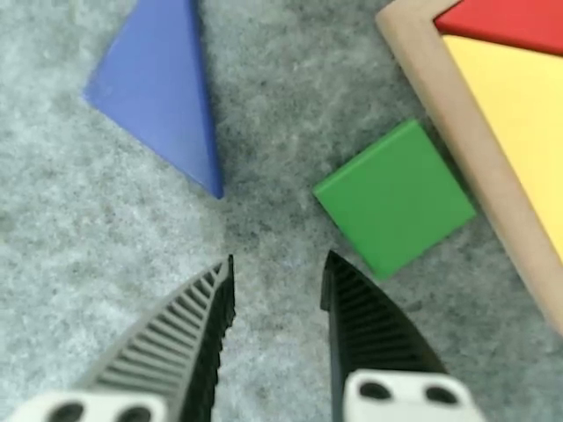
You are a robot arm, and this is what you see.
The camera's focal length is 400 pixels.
Q: what is distance between the blue triangle at (x=163, y=93) and the green square at (x=396, y=198)
A: about 7.4 centimetres
Q: For the log: distance between pixel (x=160, y=40) and pixel (x=462, y=145)?
A: about 8.9 centimetres
Q: Straight-line distance, pixel (x=257, y=373) to pixel (x=72, y=280)?
A: about 7.2 centimetres
